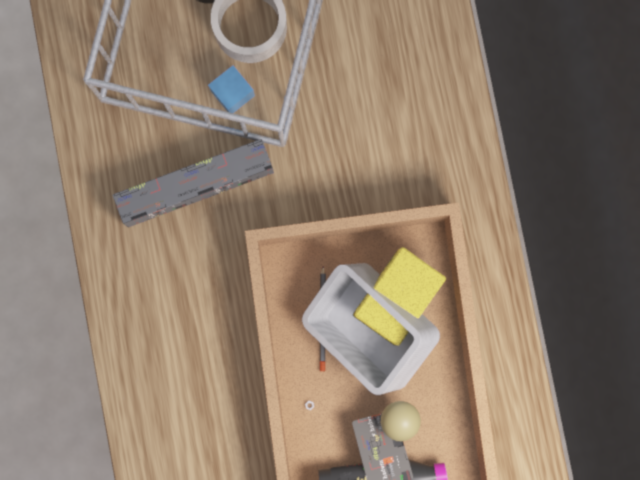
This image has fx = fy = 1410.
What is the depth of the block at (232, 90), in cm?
175.3
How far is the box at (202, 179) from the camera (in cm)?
172.9
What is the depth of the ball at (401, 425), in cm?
166.3
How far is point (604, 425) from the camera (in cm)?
214.4
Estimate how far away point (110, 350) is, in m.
1.766
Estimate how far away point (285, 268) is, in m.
1.772
